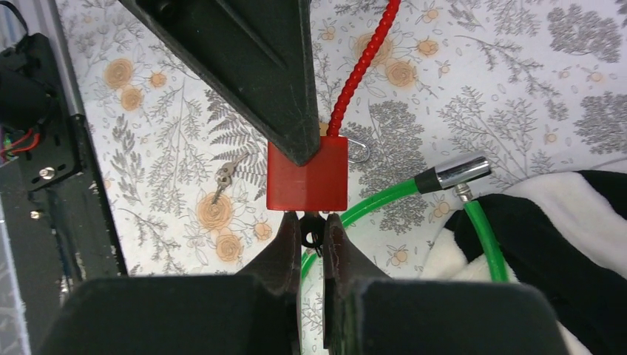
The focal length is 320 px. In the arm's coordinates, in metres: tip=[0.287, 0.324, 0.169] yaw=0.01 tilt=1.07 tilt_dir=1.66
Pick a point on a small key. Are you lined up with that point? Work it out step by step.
Small key: at (225, 180)
Going straight down, the gripper lands at: (342, 232)
Offset right in the picture: about -0.122 m
Offset up in the picture: about 0.054 m
Picture right, in the arm's axes = (cos(yaw), sin(yaw)) = (cos(0.01), sin(0.01)) = (1.000, 0.010)
Picture up, in the arm's axes = (-sin(yaw), cos(yaw)) = (-0.010, 1.000)
Move = offset right * picture right + offset up * picture up = -0.122 * (1.000, 0.010) + 0.054 * (-0.010, 1.000) = (-0.123, 0.053) m
New position = tip + move = (0.287, 0.324) + (-0.123, 0.053) = (0.164, 0.377) m
Length of the move = sqrt((-0.123)^2 + 0.053^2) = 0.134 m
Lined up (within 0.02 m)? 0.134 >= 0.02, so no
